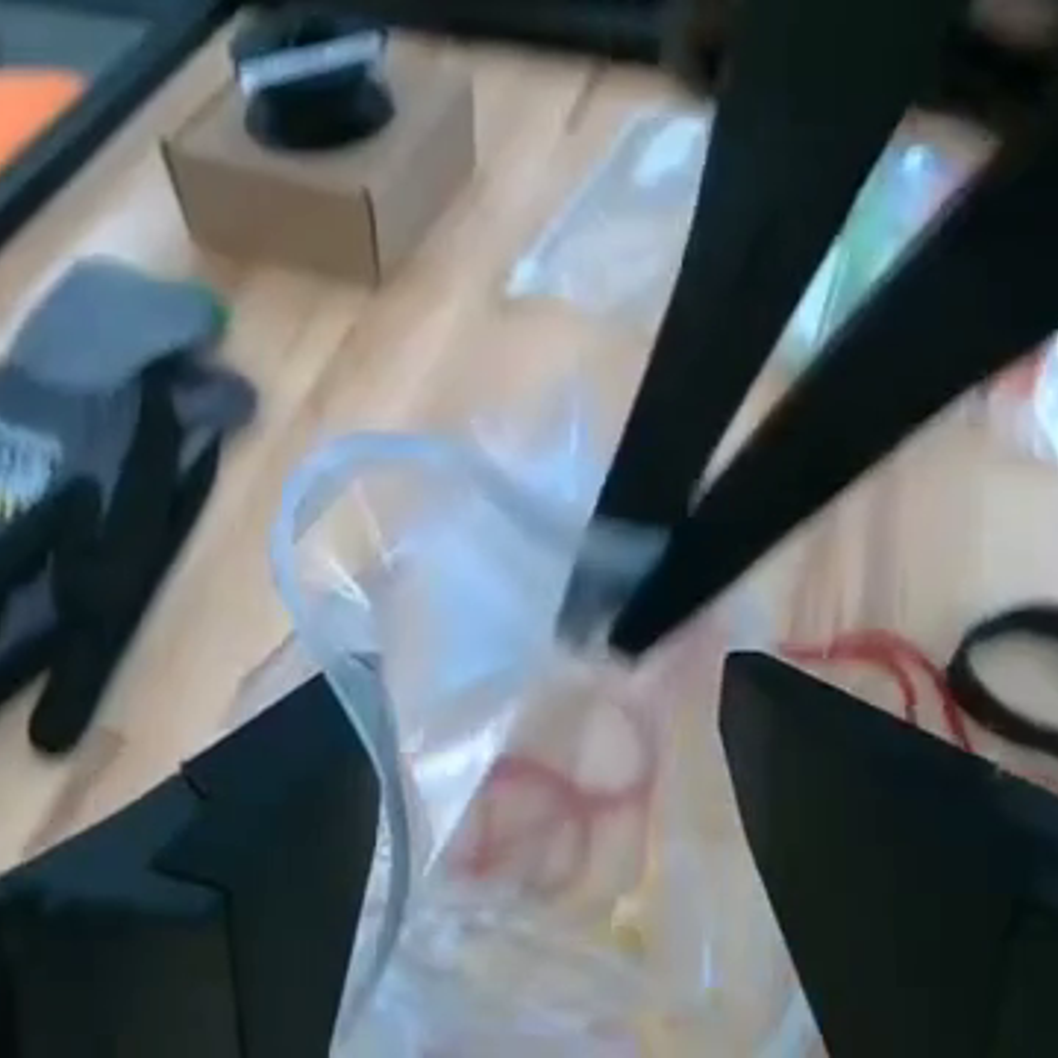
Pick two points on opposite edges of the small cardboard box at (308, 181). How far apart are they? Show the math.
Physical size ≈ 14.3 cm
Edges: (182, 209), (475, 146)
Size in the image = √((475 - 182)² + (209 - 146)²) = 300 px
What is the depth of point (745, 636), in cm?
32.1
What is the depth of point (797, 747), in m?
0.084
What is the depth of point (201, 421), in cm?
36.8
